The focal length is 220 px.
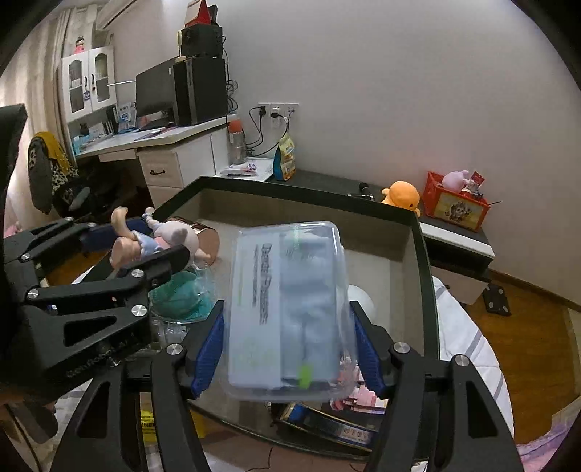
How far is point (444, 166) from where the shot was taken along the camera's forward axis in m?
0.890

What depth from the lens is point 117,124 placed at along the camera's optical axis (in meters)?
1.444

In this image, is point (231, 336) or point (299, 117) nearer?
point (231, 336)

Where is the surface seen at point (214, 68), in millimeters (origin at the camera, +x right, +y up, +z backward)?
(-372, 938, -841)

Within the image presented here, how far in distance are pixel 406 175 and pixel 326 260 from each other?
1.162m

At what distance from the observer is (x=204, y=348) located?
3.04 inches

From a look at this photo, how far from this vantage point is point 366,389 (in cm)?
11.4

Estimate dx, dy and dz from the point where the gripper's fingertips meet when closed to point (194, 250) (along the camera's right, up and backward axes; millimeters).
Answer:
(-78, 35, -49)

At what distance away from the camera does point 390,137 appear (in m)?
0.929

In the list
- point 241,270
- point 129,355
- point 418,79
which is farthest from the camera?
point 418,79

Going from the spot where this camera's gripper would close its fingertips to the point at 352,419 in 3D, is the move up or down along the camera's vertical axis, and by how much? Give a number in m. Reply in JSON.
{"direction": "down", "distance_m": 0.072}

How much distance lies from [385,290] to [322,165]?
109.3 cm

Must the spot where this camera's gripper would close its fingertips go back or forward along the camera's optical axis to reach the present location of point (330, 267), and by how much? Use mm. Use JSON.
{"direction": "back", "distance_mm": 22}

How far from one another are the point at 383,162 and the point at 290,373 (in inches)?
46.52

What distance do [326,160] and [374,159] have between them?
261mm

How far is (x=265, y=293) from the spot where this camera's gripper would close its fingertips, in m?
0.031

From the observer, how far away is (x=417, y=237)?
0.195m

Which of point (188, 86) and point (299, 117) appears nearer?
point (188, 86)

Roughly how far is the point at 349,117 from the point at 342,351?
115.2cm

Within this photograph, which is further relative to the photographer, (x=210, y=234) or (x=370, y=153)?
(x=370, y=153)

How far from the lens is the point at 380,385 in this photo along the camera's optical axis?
0.063 m

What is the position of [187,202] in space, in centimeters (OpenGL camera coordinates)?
(-12.7, 6.0, -26.7)

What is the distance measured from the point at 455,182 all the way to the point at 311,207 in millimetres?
953

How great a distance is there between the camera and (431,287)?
0.451ft

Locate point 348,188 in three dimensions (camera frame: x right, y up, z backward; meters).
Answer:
(0.309, 0.297, -1.050)

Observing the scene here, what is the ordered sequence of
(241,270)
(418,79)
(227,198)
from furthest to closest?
(418,79) > (227,198) > (241,270)

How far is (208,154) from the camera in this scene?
1.020 metres
